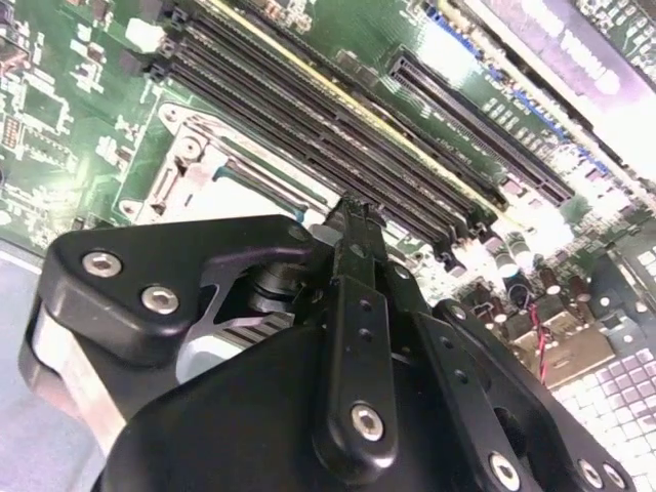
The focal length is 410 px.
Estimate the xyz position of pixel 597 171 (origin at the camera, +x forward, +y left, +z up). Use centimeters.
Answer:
(16.1, -10.8, 2.9)

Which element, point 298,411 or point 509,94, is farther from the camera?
point 509,94

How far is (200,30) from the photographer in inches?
5.40

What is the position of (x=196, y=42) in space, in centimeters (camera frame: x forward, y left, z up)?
(14.1, 4.5, 7.1)

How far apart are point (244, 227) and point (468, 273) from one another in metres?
0.136

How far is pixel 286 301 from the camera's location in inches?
4.29

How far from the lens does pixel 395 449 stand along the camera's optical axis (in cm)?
6.1

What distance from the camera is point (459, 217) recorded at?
0.178 m

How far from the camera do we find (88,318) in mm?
66

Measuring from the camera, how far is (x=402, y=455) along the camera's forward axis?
2.63 inches

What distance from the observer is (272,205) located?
176 mm

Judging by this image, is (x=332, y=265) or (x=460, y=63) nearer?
(x=332, y=265)

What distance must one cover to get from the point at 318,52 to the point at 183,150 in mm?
65

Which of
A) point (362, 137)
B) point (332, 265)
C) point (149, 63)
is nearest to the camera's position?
point (332, 265)

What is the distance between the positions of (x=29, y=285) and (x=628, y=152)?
0.825ft

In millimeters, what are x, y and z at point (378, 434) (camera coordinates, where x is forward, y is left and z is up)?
(62, -8, -29)

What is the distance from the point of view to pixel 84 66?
15.2 centimetres

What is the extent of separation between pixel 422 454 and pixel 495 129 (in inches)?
4.73

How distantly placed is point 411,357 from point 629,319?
14.2cm

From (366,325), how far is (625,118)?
0.217 feet

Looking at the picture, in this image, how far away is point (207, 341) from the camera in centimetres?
24.6

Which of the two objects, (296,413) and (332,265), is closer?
(296,413)

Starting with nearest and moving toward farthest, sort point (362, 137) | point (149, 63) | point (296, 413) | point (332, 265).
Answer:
point (296, 413)
point (332, 265)
point (149, 63)
point (362, 137)
